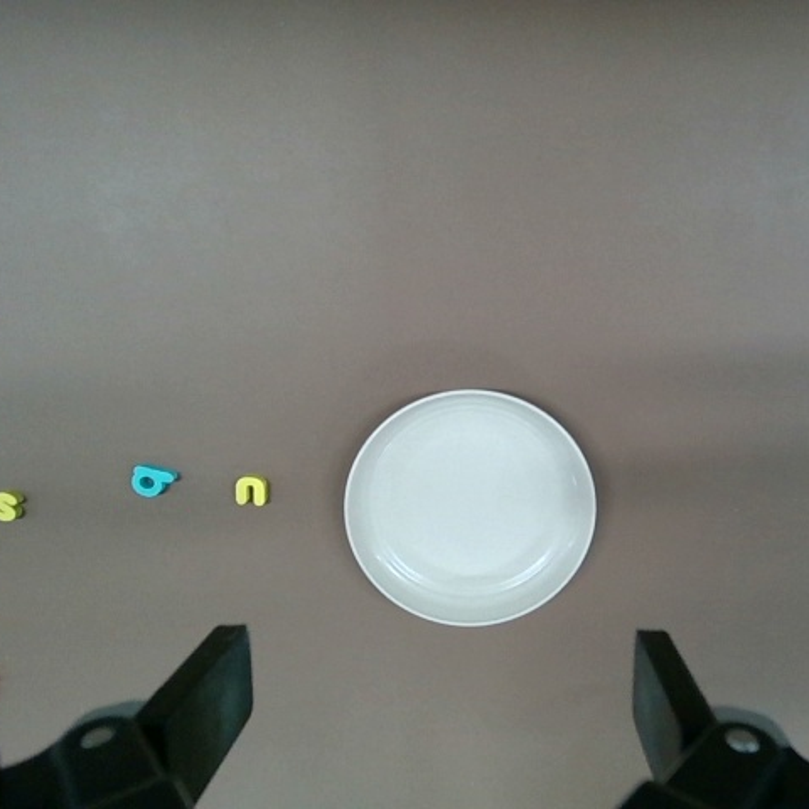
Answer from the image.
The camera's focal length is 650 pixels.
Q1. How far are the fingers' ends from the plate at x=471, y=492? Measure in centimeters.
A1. 36.9

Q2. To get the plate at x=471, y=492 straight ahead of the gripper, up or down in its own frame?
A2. down

